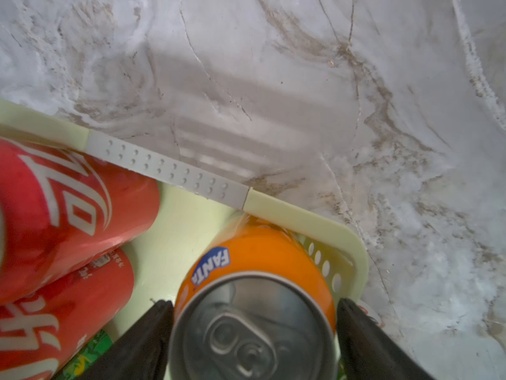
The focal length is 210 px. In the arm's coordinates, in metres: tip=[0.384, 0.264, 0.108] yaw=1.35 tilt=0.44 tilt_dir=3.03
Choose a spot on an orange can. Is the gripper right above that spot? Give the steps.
Orange can: pixel (254, 326)
Spot straight below the gripper: (256, 310)
Offset right in the picture: about 0.001 m
Offset up in the picture: about 0.010 m (measured parallel to the ground, though from here the point appears below the landing spot)
Picture right, in the arm's axes = (cos(yaw), sin(yaw)) = (cos(1.35), sin(1.35)) = (0.219, 0.976)
Picture up, in the arm's axes = (-sin(yaw), cos(yaw)) = (-0.976, 0.219)
Move = offset right * picture right + offset up * picture up = 0.001 * (0.219, 0.976) + 0.010 * (-0.976, 0.219) = (-0.010, 0.003) m
Target = tip + move = (0.384, 0.264) + (-0.010, 0.003) = (0.374, 0.267) m
Length of the move = sqrt((-0.010)^2 + 0.003^2) = 0.010 m
Lined up (within 0.02 m)? 0.010 < 0.02, so yes
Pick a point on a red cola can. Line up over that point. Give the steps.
Red cola can: pixel (49, 205)
Spot straight below the gripper: (256, 310)
Offset right in the picture: about -0.081 m
Offset up in the picture: about 0.044 m
Picture right, in the arm's axes = (cos(yaw), sin(yaw)) = (cos(1.35), sin(1.35)) = (0.219, 0.976)
Picture up, in the arm's axes = (-sin(yaw), cos(yaw)) = (-0.976, 0.219)
Move = offset right * picture right + offset up * picture up = -0.081 * (0.219, 0.976) + 0.044 * (-0.976, 0.219) = (-0.061, -0.069) m
Target = tip + move = (0.384, 0.264) + (-0.061, -0.069) = (0.323, 0.195) m
Length of the move = sqrt((-0.061)^2 + (-0.069)^2) = 0.092 m
Lined up to begin with (within 0.02 m)? 0.092 >= 0.02, so no
